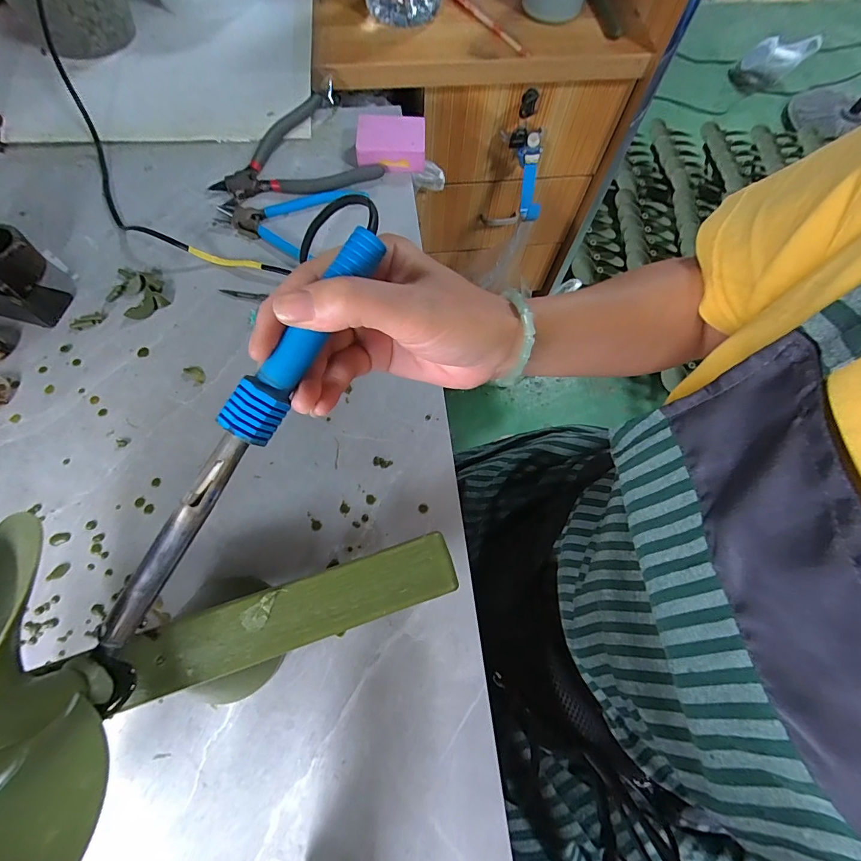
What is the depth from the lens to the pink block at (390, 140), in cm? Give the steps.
Edge pixels: (355, 143), (425, 143)
Actual span across the view ≈ 7.8 cm
Apparent span = 425 - 355 = 70 px
Focal length ≈ 420 px
Distance = focal length × actual span / apparent span = 420 × 7.8 / 70 = 46.8 cm
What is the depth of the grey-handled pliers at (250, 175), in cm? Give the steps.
Edge pixels: (211, 191), (328, 98)
Actual span across the view ≈ 16.5 cm
Apparent span = √((328 - 211)² + (191 - 98)²) = 149 px
Distance = focal length × actual span / apparent span = 420 × 16.5 / 149 = 46.5 cm
